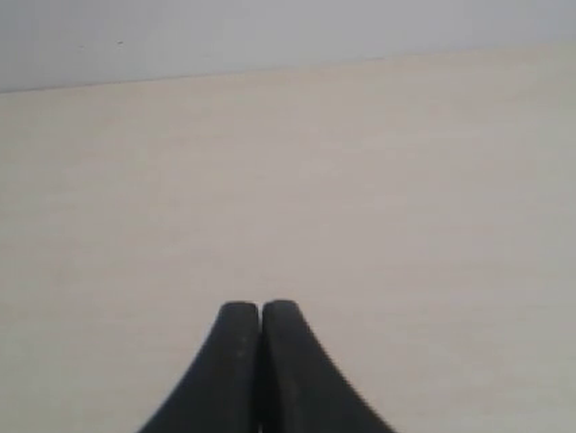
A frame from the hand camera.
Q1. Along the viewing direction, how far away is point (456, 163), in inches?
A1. 21.5 inches

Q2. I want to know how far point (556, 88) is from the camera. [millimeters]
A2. 649 millimeters

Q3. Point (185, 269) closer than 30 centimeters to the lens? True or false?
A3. False

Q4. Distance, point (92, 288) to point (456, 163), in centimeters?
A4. 30.0 centimeters

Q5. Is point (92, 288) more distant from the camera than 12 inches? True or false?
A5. True

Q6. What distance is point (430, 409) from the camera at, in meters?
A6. 0.352 meters

